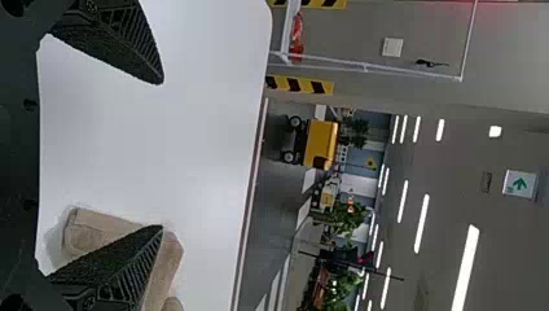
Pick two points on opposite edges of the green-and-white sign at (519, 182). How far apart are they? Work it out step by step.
True span ≈ 22.6 cm
Edge pixels: (518, 196), (521, 171)
Span in pixels = √((521 − 518)² + (196 − 171)²) = 25 px
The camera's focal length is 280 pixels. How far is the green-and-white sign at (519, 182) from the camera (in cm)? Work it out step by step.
Depth = focal length × true span / span in pixels = 280 × 22.6 / 25 = 253.1 cm
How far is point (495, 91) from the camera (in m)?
1.796
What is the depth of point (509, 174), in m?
2.577
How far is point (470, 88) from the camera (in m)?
1.834
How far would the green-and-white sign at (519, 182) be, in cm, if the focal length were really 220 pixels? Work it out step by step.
Depth = focal length × true span / span in pixels = 220 × 22.6 / 25 = 198.9 cm
